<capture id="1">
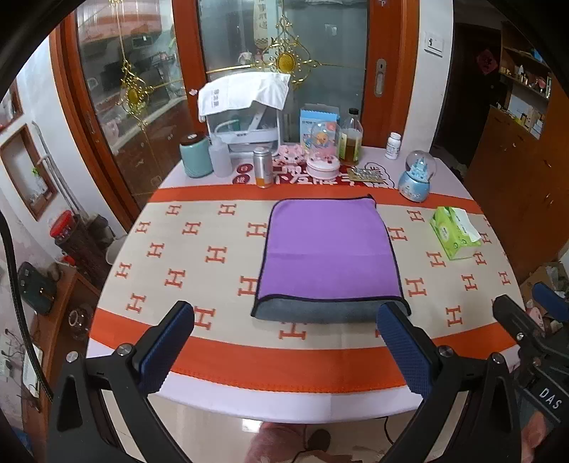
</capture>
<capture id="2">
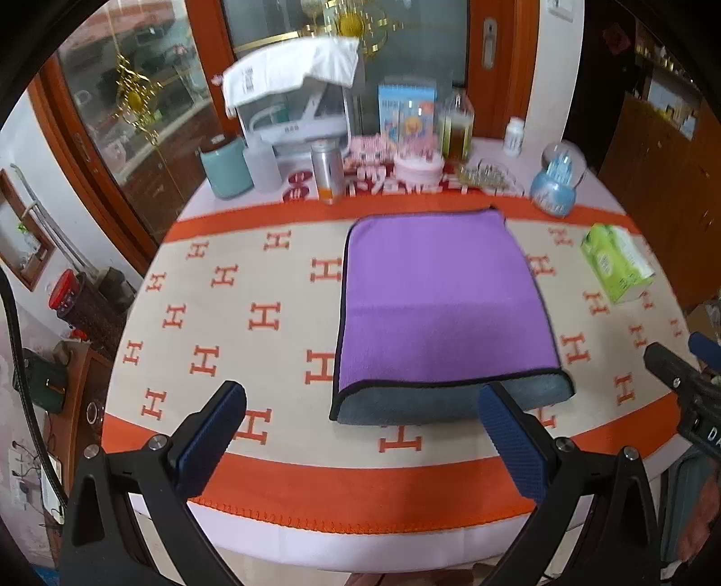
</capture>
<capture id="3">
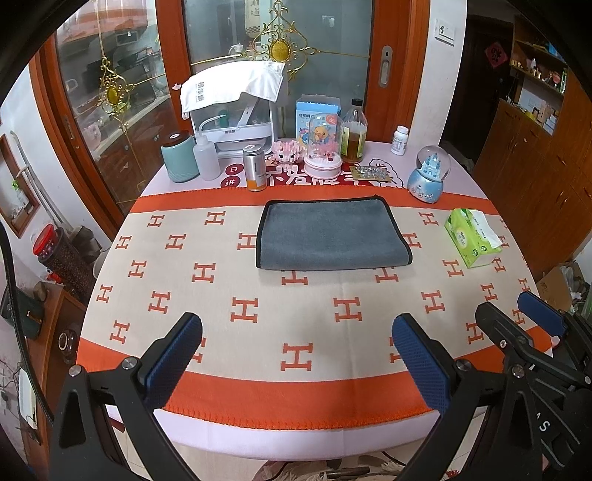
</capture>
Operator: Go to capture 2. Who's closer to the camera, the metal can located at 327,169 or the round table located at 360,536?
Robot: round table
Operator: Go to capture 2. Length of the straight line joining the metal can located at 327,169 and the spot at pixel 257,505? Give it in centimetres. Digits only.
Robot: 50.4
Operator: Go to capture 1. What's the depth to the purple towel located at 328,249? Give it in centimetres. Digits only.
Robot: 46.7
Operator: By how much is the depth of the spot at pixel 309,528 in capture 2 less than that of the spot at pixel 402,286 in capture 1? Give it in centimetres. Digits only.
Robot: 18.2
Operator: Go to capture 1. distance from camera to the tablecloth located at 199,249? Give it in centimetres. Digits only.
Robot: 48.5
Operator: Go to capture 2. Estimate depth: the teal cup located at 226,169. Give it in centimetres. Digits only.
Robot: 48.5
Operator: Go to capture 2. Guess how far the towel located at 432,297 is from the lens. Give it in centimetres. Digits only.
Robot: 35.9
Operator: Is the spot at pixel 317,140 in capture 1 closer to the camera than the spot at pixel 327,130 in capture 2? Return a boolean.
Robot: False
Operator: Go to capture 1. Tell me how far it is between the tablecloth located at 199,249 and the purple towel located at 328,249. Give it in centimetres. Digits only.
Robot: 29.3
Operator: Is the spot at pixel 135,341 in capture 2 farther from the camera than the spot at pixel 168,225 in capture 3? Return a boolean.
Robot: False
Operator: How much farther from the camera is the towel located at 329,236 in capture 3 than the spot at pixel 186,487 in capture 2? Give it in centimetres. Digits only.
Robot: 39.0
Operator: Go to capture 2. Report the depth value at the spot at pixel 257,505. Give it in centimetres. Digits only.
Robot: 23.7
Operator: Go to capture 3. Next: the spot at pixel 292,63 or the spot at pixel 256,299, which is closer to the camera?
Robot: spot at pixel 256,299
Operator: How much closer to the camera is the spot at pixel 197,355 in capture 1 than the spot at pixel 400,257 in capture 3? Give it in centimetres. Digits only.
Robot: 7.0
